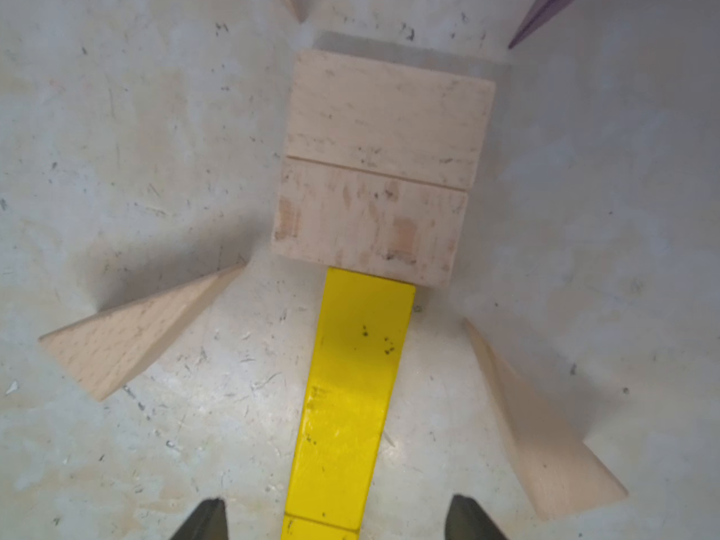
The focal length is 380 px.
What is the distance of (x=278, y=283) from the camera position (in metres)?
0.139

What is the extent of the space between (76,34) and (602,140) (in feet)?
0.580

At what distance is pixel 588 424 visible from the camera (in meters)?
0.145

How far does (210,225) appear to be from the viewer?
13.6cm

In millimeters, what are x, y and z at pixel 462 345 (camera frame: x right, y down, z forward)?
(37, 26, 141)

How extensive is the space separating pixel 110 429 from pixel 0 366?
52 millimetres

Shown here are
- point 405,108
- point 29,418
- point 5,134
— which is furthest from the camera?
point 29,418

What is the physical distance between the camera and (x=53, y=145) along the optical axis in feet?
0.437

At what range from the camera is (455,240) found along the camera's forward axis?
0.390 feet

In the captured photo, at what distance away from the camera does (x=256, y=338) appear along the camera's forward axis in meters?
0.144

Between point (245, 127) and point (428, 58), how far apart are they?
0.209ft

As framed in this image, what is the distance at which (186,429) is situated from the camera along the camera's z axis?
15.2cm

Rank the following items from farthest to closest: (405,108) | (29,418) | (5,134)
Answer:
(29,418), (5,134), (405,108)

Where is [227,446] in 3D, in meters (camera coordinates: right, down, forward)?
(-0.054, 0.068, 0.152)

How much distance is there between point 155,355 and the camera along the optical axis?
5.14 inches

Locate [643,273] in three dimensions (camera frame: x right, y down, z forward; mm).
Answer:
(95, 1, 134)

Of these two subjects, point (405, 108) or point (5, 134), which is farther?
point (5, 134)

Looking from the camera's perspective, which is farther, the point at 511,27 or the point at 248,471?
the point at 248,471

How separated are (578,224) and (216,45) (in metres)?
0.132

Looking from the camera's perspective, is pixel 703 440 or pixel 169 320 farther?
pixel 703 440

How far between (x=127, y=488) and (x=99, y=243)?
0.326 ft

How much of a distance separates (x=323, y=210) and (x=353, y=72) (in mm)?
38

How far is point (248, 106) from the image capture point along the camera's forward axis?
0.422ft
